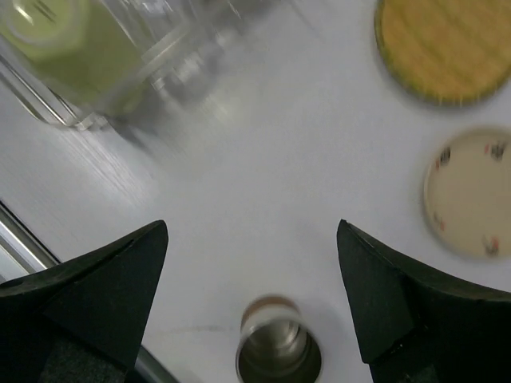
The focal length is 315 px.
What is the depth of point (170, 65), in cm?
35.3
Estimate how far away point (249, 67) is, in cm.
36.0
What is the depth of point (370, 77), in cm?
36.8
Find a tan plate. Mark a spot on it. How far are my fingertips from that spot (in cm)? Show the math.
Where the fingertips would meet: pixel (250, 229), depth ≈ 14.9 cm
Tan plate: pixel (472, 192), depth ≈ 36.8 cm
Forward = object depth − fingertip depth = 36.8 − 14.9 = 21.9 cm
Right of the fingertips ≈ 25.5 cm
Down from the fingertips ≈ -1.7 cm
Straight-line distance = √(forward² + right² + down²) = √(21.9² + 25.5² + (-1.7)²) = 33.7 cm
